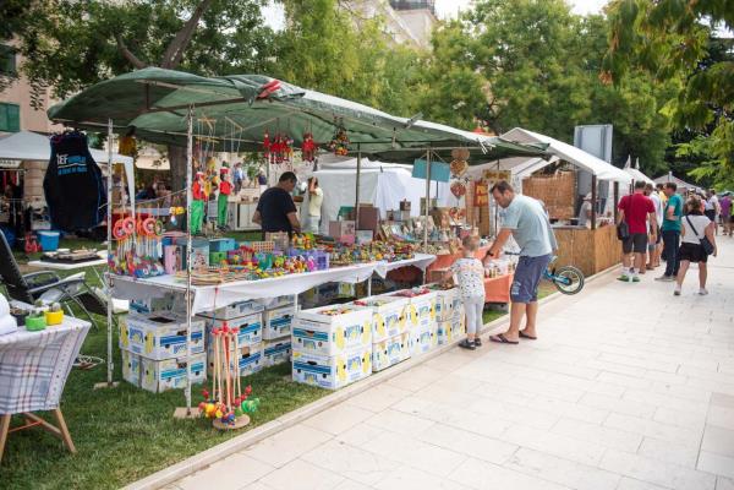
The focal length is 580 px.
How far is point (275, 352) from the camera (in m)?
5.562
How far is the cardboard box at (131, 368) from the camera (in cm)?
492.2
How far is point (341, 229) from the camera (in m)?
7.258
